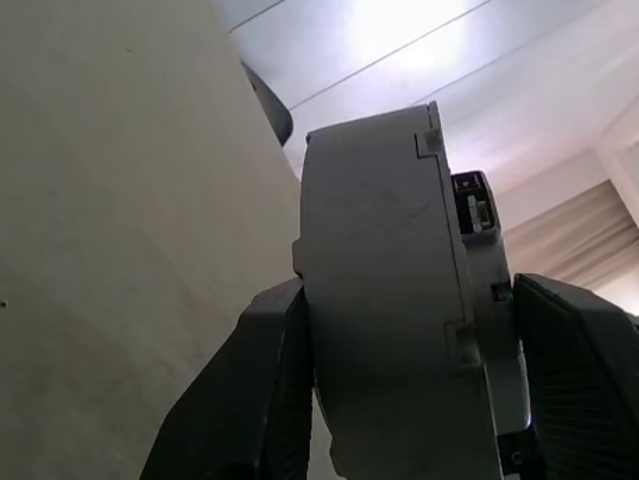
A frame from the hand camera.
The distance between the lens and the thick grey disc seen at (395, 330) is 3.5 in.
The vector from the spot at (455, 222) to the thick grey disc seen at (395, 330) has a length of 0.9 in.
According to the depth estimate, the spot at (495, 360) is 3.7 in from the camera.
